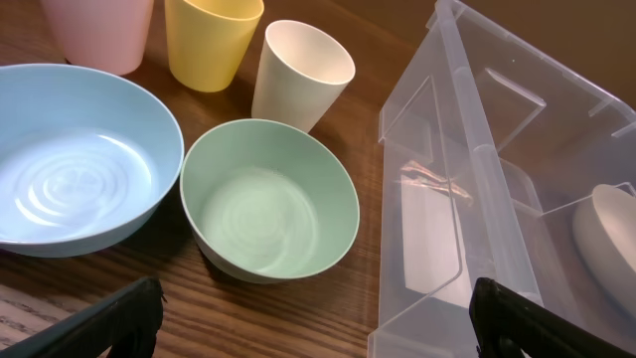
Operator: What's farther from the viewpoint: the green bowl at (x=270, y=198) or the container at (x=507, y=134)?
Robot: container
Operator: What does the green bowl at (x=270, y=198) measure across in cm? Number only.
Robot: 11.3
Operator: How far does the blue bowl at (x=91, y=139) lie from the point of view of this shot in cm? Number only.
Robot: 21.8
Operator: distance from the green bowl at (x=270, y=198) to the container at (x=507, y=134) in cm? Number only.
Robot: 33.1
